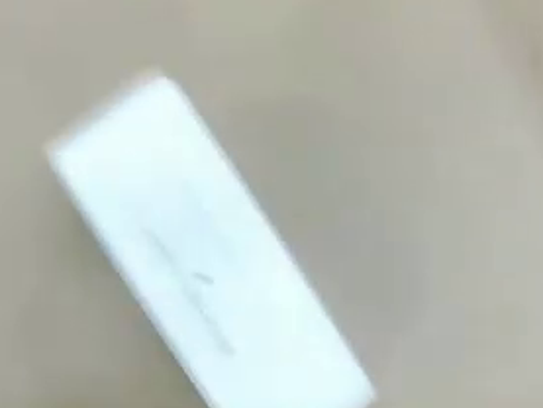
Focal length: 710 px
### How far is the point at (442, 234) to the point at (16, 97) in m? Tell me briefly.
0.196 metres

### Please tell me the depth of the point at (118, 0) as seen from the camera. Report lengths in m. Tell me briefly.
0.308 metres from the camera.

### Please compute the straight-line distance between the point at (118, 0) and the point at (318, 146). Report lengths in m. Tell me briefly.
I get 0.110 metres.

